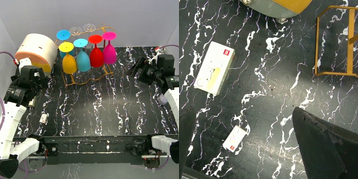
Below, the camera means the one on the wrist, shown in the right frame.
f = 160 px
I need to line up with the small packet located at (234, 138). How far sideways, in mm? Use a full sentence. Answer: The side-to-side move that centers the gripper on the small packet located at (234, 138) is 24 millimeters to the left.
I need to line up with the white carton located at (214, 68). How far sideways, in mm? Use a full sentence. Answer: The side-to-side move that centers the gripper on the white carton located at (214, 68) is 68 millimeters to the left.
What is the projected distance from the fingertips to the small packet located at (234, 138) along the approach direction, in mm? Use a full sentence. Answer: Moving straight along its axis, the tool tip reaches the level of the small packet located at (234, 138) after 73 millimeters.
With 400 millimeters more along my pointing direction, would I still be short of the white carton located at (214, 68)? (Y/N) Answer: N
